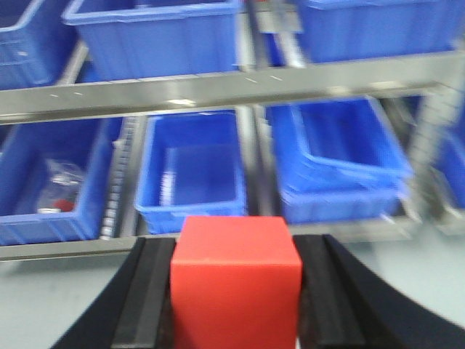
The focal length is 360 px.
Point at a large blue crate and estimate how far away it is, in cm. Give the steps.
Position in the image: (162, 38)
Edge pixels: (83, 39), (235, 39)
Apparent size = 235 - 83 = 152 px
True size ≈ 31.6 cm
Distance = focal length × true size / apparent size = 360 × 31.6 / 152 = 74.8 cm
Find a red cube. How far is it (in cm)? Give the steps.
Position in the image: (236, 265)
Edge pixels: (171, 282), (300, 282)
Apparent size = 300 - 171 = 129 px
True size ≈ 3.4 cm
Distance = focal length × true size / apparent size = 360 × 3.4 / 129 = 9.5 cm
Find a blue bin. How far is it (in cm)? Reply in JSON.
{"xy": [192, 170], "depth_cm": 137.1}
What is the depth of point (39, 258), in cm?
125.6
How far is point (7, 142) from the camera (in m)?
1.212
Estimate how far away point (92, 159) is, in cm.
119.7
